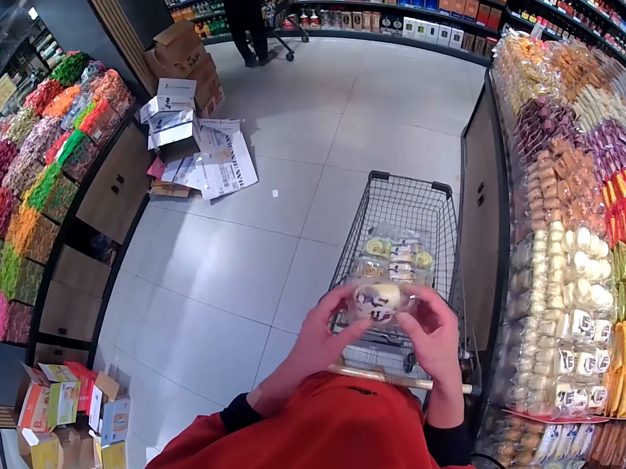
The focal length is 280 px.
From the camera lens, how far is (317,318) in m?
0.37

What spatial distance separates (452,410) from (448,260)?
0.79 m

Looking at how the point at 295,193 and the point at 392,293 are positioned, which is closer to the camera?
the point at 392,293

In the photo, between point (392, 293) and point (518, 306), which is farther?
point (518, 306)

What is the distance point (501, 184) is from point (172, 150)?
227.6 cm

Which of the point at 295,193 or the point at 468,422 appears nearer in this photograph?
the point at 468,422

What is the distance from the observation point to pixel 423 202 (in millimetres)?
1231

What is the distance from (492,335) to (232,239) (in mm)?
1666

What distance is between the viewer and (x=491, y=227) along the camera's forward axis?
112.8 cm

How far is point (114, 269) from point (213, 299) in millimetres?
1017

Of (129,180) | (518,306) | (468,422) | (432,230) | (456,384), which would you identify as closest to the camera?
(456,384)

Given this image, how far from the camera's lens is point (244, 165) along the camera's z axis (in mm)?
2121

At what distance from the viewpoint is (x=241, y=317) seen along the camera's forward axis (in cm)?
167.6

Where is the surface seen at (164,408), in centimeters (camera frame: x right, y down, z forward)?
(-101.9, 115.2, 142.8)

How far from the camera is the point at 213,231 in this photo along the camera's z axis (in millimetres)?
1945

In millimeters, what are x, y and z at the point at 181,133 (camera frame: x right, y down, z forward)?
(-1066, -842, 2008)

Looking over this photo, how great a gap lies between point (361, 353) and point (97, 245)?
2272mm

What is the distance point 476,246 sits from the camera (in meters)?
1.31

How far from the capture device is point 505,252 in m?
0.96

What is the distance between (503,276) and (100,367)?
8.869 feet

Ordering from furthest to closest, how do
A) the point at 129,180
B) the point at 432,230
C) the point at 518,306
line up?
the point at 129,180 → the point at 432,230 → the point at 518,306

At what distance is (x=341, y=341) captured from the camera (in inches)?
14.00

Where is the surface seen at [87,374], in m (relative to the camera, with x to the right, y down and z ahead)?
(-1.724, 1.012, 1.397)
